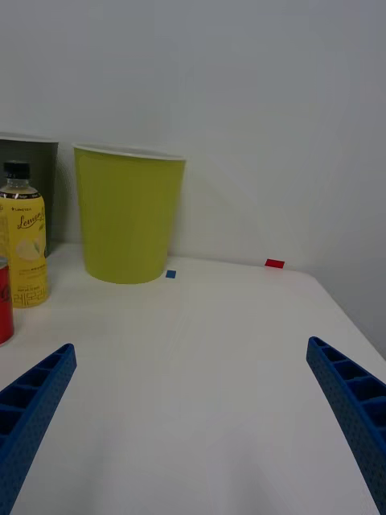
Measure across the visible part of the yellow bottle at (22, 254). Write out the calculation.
Real size ≈ 20.5 cm
Edge pixels: (19, 162), (25, 307)
Apparent size = √((25 − 19)² + (307 − 162)²) = 145 px
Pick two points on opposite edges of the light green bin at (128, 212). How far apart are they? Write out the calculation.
Real size ≈ 16.6 cm
Edge pixels: (79, 210), (172, 222)
Apparent size = √((172 − 79)² + (222 − 210)²) = 94 px
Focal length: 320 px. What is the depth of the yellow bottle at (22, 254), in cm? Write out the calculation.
Depth = focal length × real size / apparent size = 320 × 20.5 / 145 = 45.2 cm
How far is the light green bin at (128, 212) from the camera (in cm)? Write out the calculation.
Depth = focal length × real size / apparent size = 320 × 16.6 / 94 = 56.5 cm
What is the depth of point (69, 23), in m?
0.55
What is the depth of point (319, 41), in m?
0.56
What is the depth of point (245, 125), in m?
0.63
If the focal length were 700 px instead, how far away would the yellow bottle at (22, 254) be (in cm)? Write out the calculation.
Depth = focal length × real size / apparent size = 700 × 20.5 / 145 = 99.0 cm
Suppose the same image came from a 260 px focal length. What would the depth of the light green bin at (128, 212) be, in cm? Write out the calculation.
Depth = focal length × real size / apparent size = 260 × 16.6 / 94 = 45.9 cm
